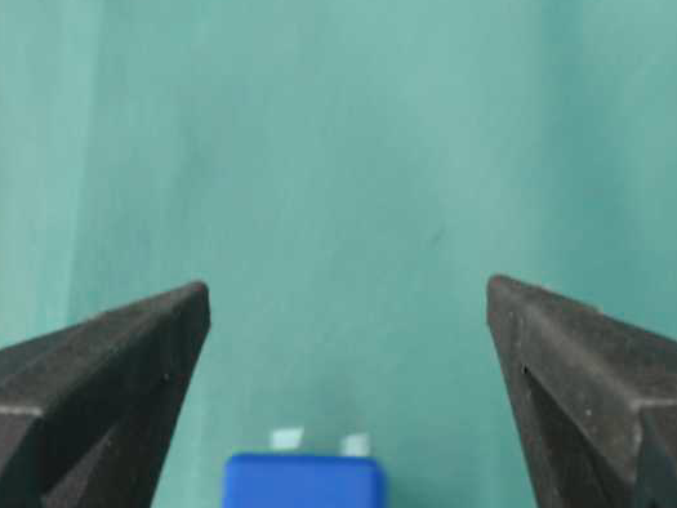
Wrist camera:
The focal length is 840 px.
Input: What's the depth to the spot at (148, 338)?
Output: About 13.1 cm.
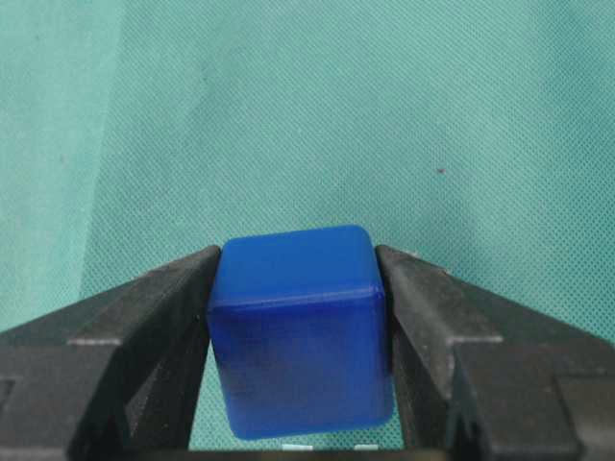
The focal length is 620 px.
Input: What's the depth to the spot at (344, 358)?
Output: About 13.5 cm.
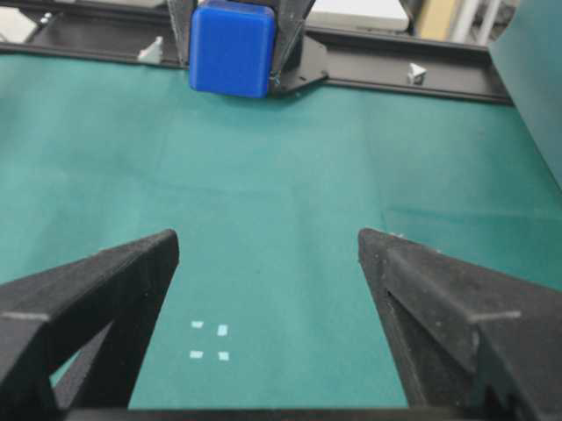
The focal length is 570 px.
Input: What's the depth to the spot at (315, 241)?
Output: About 52.9 cm.
